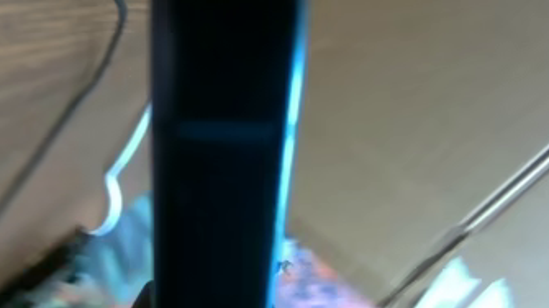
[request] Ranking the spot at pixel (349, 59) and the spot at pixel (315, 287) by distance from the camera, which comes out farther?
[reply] The farther one is the spot at pixel (315, 287).
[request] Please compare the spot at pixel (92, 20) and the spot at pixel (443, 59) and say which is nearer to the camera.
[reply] The spot at pixel (92, 20), I think.
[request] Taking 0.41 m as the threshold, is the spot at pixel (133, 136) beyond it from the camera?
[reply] Yes.
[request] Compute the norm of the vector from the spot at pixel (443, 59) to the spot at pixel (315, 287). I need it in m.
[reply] About 0.500 m apart.
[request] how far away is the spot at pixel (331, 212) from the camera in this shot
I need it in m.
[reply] The spot at pixel (331, 212) sits about 1.004 m away.
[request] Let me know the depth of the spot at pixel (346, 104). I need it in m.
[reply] About 0.920 m.
